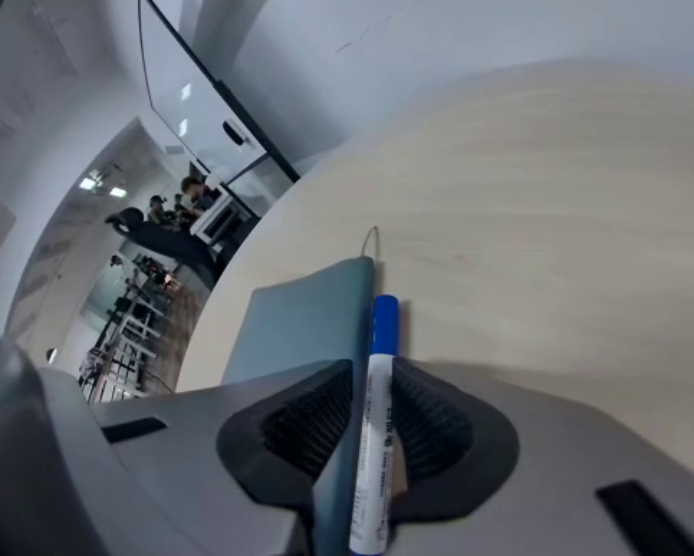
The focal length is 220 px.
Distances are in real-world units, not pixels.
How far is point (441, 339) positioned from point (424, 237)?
0.089 meters

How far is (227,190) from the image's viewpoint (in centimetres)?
180.5

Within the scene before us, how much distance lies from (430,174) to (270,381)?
24.5 centimetres

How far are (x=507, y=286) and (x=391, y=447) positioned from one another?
0.113 m

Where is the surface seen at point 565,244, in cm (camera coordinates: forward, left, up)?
(9.6, -13.5, 1.7)

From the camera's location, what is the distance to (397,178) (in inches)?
10.12

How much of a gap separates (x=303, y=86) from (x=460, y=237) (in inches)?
41.75

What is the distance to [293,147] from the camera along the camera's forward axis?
3.951ft

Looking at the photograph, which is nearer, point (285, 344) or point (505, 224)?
point (505, 224)

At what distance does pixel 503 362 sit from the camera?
0.094 metres

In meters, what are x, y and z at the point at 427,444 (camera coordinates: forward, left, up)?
(0.074, -0.031, -0.068)

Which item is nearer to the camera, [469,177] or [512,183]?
[512,183]

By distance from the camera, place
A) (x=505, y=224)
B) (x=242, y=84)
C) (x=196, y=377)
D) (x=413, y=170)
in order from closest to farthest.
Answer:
(x=505, y=224), (x=413, y=170), (x=196, y=377), (x=242, y=84)

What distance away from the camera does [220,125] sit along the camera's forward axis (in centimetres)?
79.6

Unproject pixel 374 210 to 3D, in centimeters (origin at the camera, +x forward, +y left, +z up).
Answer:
(24.3, -3.1, 7.9)

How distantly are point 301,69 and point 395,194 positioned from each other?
935 millimetres

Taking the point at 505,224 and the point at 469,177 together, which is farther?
the point at 469,177

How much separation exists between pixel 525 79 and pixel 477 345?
48.9 centimetres

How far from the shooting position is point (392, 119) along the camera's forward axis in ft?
1.461

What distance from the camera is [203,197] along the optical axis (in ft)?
7.723

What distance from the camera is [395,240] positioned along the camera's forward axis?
19.3 centimetres

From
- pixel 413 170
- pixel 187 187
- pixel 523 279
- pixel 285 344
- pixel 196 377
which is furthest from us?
pixel 187 187

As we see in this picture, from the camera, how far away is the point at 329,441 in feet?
0.303
